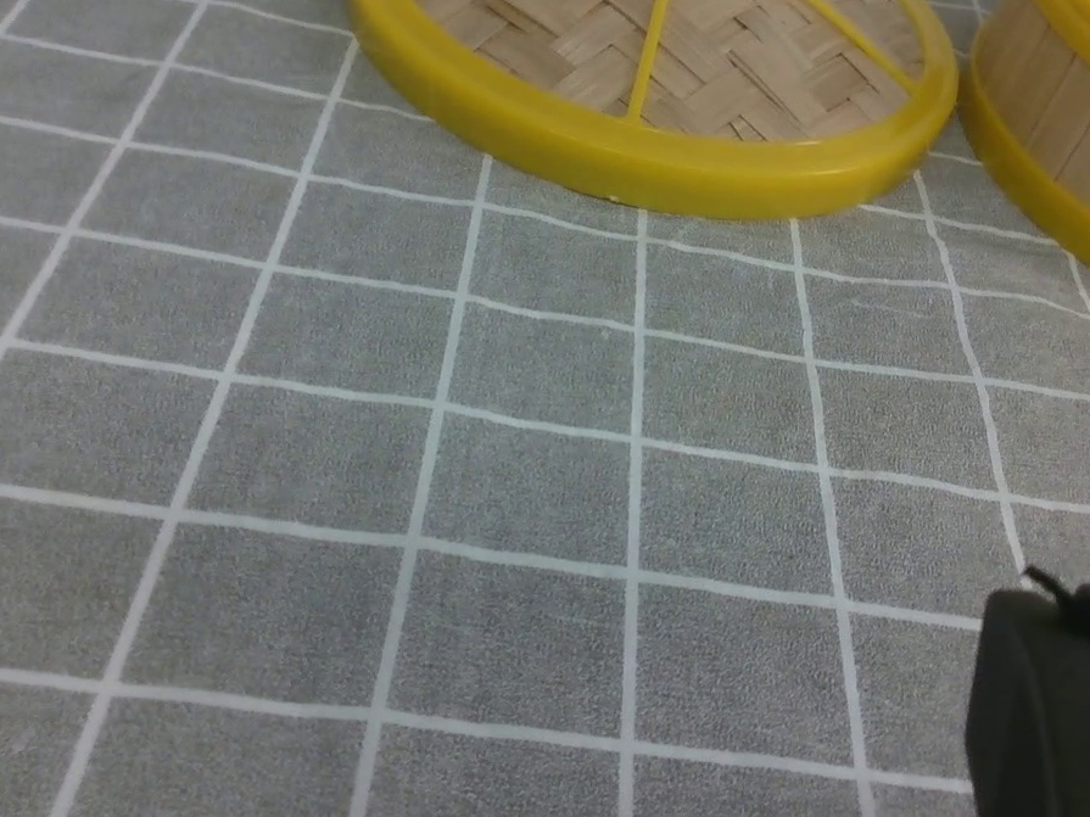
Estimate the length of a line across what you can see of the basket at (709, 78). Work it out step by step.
True size ≈ 20.3 cm
Opposite edges: (389, 79), (956, 79)
Apparent size = 956 − 389 = 567 px
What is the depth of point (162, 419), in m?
0.247
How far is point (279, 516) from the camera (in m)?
0.236
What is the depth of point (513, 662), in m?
0.225
